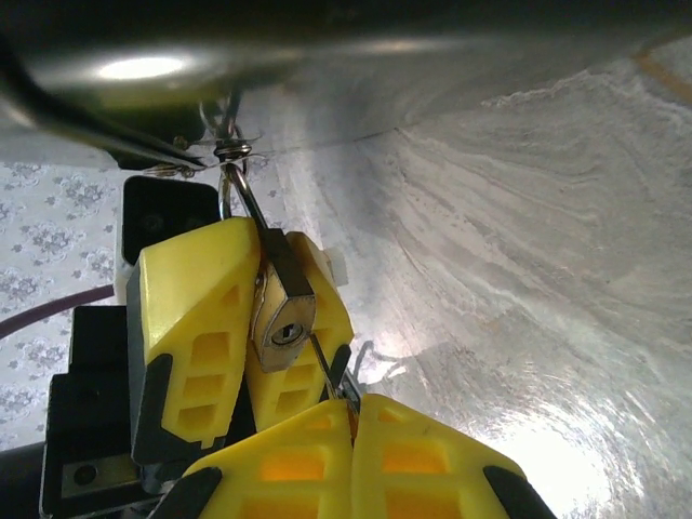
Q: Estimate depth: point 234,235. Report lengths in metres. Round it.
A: Maybe 0.11 metres.
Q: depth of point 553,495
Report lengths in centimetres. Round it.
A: Its depth is about 12 centimetres.
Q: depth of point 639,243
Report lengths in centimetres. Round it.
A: Point 639,243 sits about 8 centimetres away.
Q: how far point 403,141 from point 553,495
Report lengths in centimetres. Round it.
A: It comes to 13 centimetres.
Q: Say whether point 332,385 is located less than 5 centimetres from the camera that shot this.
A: No.
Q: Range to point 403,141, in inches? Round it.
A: Somewhere near 6 inches.
